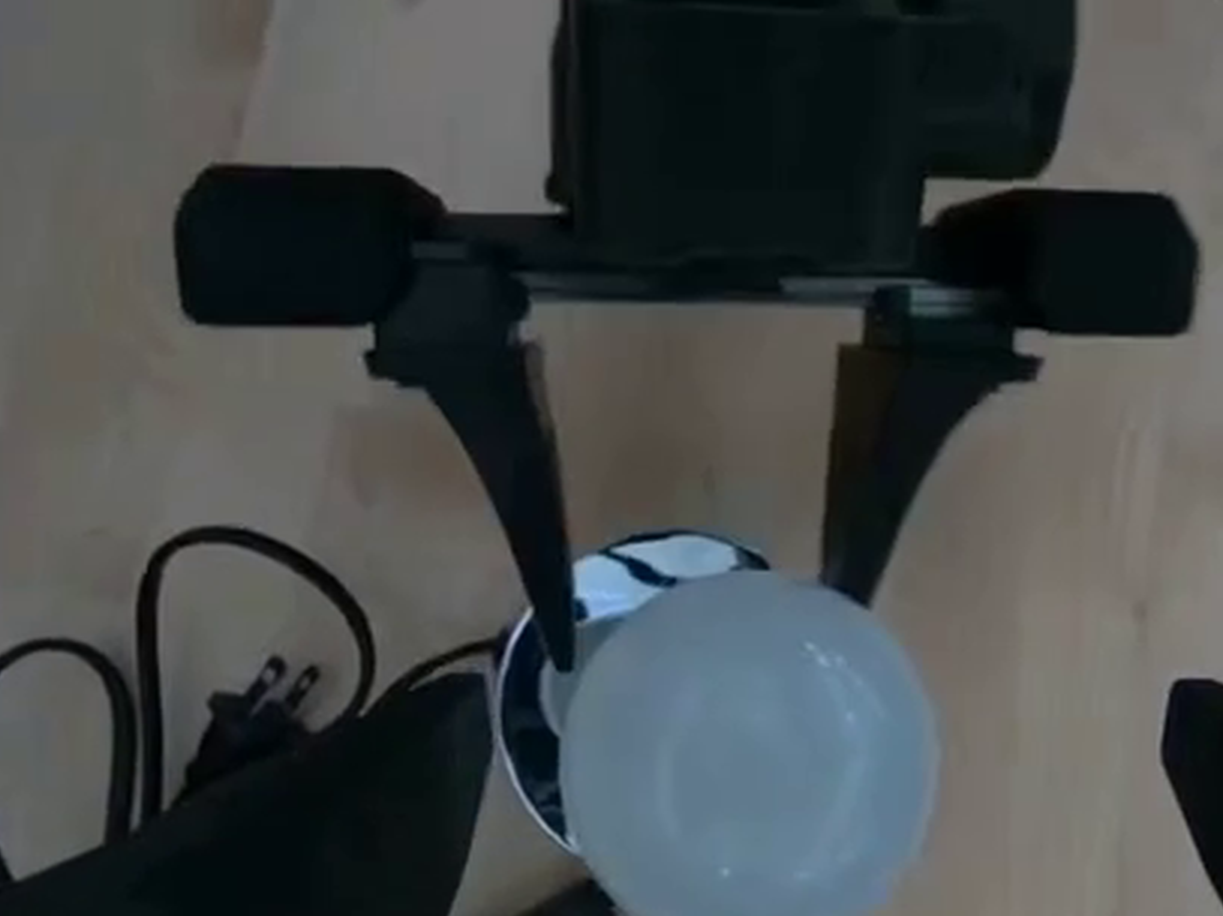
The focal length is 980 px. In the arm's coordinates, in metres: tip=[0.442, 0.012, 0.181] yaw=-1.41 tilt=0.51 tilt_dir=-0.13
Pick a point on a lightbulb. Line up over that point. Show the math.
Lightbulb: at (746, 722)
Spot straight below the gripper: (772, 699)
Error right in the image ≈ -0.004 m
Error up in the image ≈ -0.003 m
Image right, in the arm's axes = (cos(yaw), sin(yaw)) = (cos(-1.41), sin(-1.41)) = (0.160, -0.987)
Image up, in the arm's axes = (-sin(yaw), cos(yaw)) = (0.987, 0.160)
Move = error right * image right + error up * image up = -0.004 * (0.160, -0.987) + (-0.003) * (0.987, 0.160) = (-0.004, 0.003) m
Target = tip + move = (0.442, 0.012) + (-0.004, 0.003) = (0.438, 0.015) m
Length of the move = sqrt((-0.004)^2 + 0.003^2) = 0.005 m
Lined up before the move (within 0.02 m)? 0.005 < 0.02, so yes
